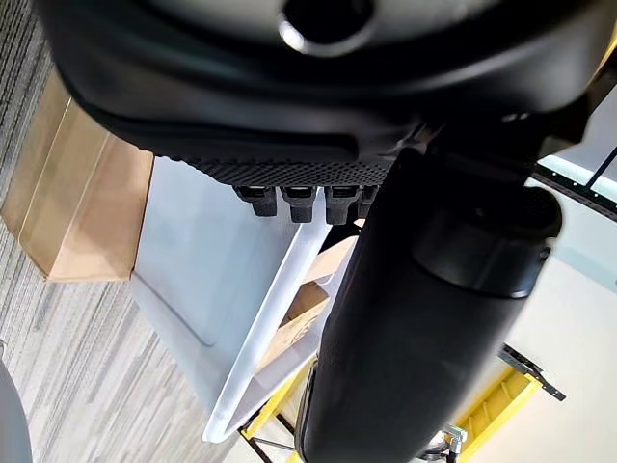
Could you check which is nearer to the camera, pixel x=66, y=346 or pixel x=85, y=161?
pixel x=85, y=161
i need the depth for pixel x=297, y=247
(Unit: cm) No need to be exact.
30
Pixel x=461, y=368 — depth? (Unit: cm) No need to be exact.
6
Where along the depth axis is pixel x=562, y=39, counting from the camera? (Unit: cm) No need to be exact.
4
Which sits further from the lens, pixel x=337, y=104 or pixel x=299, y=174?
pixel x=299, y=174
